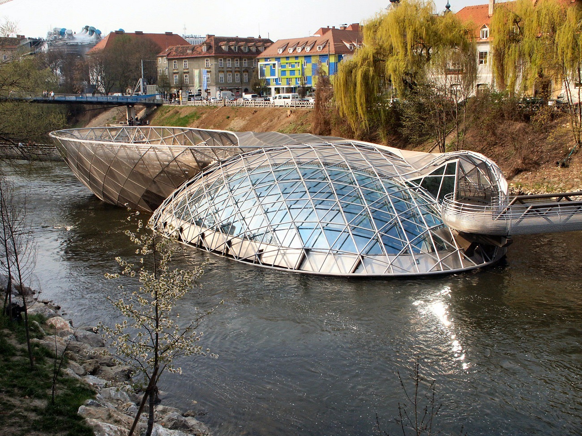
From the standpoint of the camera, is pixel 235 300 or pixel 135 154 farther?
pixel 135 154

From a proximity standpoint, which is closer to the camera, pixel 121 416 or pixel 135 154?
pixel 121 416

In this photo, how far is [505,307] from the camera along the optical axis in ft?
66.7

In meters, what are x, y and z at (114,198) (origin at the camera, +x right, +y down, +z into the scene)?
(-13.01, -1.45, 38.31)

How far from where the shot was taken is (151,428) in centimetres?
1088

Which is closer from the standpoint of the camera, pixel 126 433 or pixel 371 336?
pixel 126 433

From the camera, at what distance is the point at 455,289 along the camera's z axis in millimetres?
21750

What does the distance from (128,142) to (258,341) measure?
26379 millimetres

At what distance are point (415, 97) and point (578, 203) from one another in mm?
27528

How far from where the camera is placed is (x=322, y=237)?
23.9 metres

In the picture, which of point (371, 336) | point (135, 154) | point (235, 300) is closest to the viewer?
point (371, 336)

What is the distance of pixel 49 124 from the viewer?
1486 inches

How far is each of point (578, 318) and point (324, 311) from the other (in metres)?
9.43

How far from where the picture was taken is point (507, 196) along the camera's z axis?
76.2 ft

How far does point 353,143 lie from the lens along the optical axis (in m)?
31.8

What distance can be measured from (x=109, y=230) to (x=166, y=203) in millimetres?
4135

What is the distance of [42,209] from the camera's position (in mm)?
39094

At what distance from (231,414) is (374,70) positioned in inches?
1616

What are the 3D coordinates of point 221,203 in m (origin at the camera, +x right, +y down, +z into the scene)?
(-3.77, -0.80, 28.09)

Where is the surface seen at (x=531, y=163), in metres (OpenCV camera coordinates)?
(19.28, -4.39, 41.66)

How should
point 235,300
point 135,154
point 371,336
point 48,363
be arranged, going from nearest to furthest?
point 48,363 → point 371,336 → point 235,300 → point 135,154

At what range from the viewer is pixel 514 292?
2170 cm

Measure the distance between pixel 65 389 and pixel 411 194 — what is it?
1794cm
